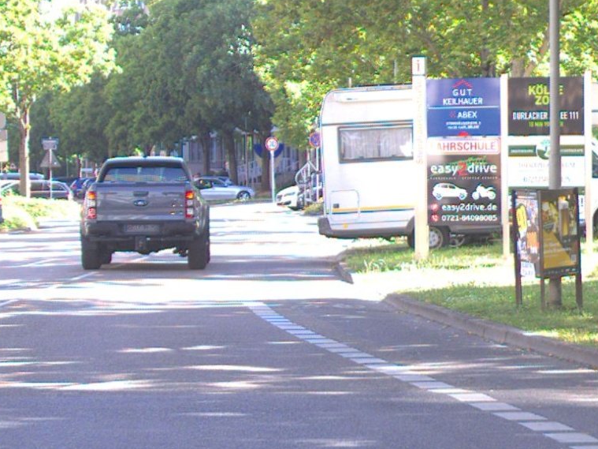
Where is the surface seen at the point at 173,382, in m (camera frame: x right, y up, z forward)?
(-0.92, -1.15, 19.95)

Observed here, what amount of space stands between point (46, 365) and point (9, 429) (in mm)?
5624

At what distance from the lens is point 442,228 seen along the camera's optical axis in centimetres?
4184

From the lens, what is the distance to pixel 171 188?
42614 millimetres

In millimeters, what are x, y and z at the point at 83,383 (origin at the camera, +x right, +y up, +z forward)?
(-1569, -1147, 19844)

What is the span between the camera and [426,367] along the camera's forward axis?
71.1ft

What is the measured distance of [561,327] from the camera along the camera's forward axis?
25121mm

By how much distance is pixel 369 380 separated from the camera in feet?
66.3

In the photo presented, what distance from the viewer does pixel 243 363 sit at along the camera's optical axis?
72.1ft

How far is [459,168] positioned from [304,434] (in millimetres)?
26053

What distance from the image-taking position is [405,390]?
19396 mm

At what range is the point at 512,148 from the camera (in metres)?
41.4

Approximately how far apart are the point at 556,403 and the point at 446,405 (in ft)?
2.68

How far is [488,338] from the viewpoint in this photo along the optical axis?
1002 inches

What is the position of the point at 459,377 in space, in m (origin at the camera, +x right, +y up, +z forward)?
(1.23, -1.16, 20.71)
